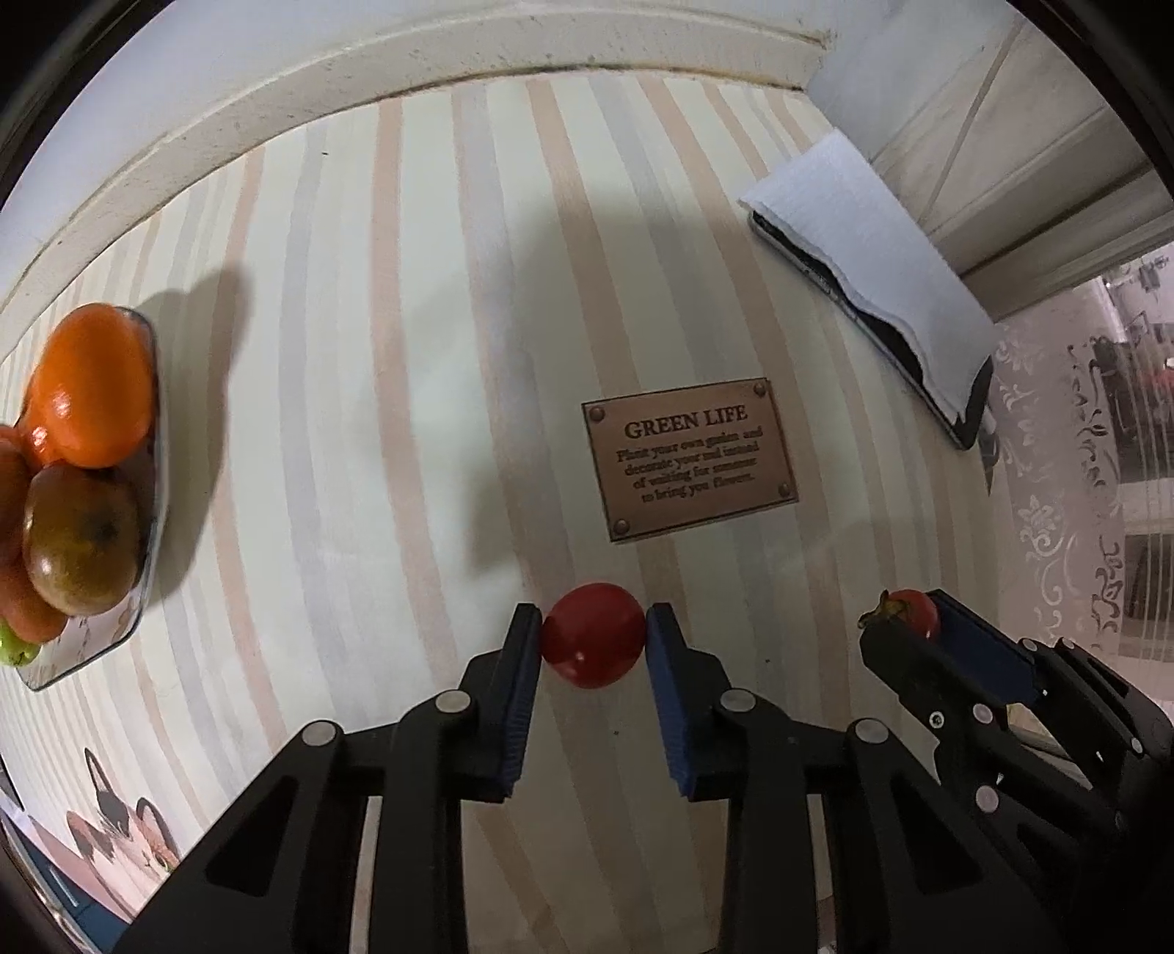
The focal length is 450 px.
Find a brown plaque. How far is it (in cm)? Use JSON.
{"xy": [687, 455], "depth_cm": 15.7}
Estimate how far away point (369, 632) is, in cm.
14.0
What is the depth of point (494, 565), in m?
0.147
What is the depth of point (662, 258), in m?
0.162
